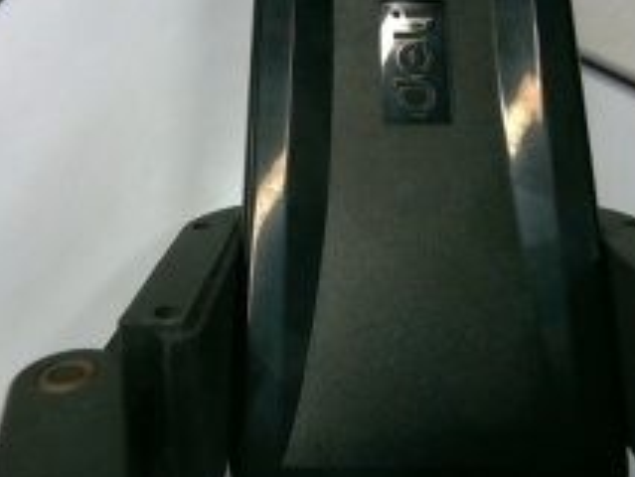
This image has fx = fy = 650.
> Tell me how far it is between the stapler seen at (x=427, y=266) and the surface at (x=550, y=43).
approximately 3.6 centimetres
> Identify the one closer to the camera: the stapler seen at (x=427, y=266) or the surface at (x=150, y=239).
the stapler seen at (x=427, y=266)
> how far away is the surface at (x=99, y=162) from the camera in this shot
approximately 12.5 centimetres
> what depth is the surface at (x=544, y=323) at
approximately 7.7 centimetres
> What's the depth of the surface at (x=251, y=174) in this frame?
approximately 8.4 centimetres
